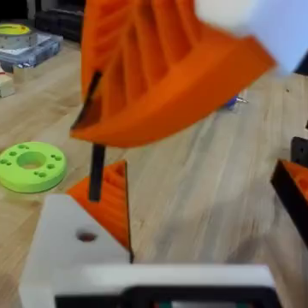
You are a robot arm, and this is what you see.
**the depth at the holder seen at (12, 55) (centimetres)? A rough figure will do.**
Somewhere near 63 cm.

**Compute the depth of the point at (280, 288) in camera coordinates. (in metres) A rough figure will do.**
Looks like 0.33 m.

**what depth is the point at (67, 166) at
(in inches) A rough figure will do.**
Somewhere near 17 in.

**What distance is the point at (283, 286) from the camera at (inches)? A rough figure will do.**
I'd say 13 in.

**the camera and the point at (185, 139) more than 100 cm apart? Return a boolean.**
False

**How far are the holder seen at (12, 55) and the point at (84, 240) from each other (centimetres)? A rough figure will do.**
Around 63 cm.

